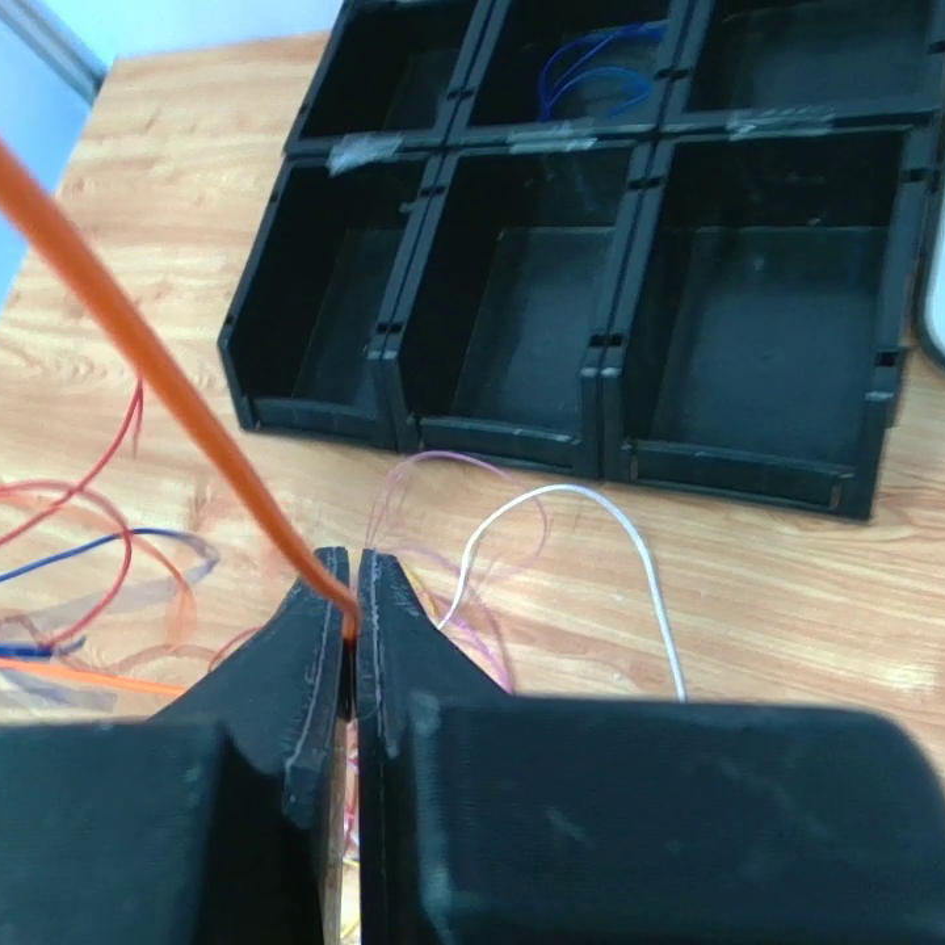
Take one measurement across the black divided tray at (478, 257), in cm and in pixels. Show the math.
Actual size ≈ 36.8 cm
Opposite edges: (284, 168), (928, 262)
Size in the image = √((928 - 284)² + (262 - 168)²) = 651 px
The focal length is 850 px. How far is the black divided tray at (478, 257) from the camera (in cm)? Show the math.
Depth = focal length · actual size / size in the image = 850 · 36.8 / 651 = 48.0 cm
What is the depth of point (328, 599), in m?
0.115
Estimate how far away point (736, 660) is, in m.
0.406
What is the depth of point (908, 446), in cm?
40.1
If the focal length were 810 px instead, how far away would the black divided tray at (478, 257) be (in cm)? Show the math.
Depth = focal length · actual size / size in the image = 810 · 36.8 / 651 = 45.8 cm
